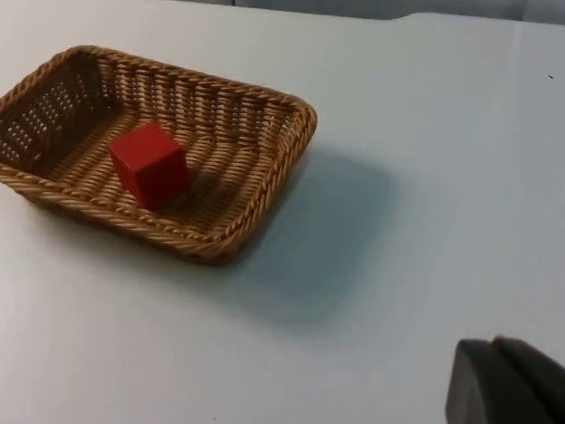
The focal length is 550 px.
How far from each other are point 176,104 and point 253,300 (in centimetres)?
24.5

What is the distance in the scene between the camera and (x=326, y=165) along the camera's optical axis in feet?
1.816

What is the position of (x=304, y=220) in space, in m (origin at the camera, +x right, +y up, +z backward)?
(0.020, -0.008, -0.505)

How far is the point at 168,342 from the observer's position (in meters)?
0.426

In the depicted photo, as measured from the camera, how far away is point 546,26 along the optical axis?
70.8cm

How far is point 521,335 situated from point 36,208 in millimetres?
438

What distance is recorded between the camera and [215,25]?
739mm

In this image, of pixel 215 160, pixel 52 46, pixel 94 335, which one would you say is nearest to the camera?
pixel 94 335

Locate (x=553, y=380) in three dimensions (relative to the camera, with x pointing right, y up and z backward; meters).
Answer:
(0.048, -0.030, -0.098)

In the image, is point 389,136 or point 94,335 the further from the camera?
point 389,136

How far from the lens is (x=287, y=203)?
52.0 centimetres

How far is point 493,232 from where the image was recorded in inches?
19.14

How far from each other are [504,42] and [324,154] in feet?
0.986

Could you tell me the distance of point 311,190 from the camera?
0.531 meters

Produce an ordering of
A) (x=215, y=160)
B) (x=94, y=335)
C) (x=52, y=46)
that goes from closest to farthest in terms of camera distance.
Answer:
(x=94, y=335)
(x=215, y=160)
(x=52, y=46)

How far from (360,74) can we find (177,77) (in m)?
0.219

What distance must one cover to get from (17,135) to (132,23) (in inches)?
10.98

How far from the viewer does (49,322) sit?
444 millimetres

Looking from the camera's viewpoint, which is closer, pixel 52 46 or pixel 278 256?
pixel 278 256

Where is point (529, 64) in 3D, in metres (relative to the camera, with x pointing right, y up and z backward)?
(0.287, 0.171, -0.654)

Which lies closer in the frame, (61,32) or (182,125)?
(182,125)

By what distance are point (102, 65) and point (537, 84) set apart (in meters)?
0.478

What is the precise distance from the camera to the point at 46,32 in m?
0.734
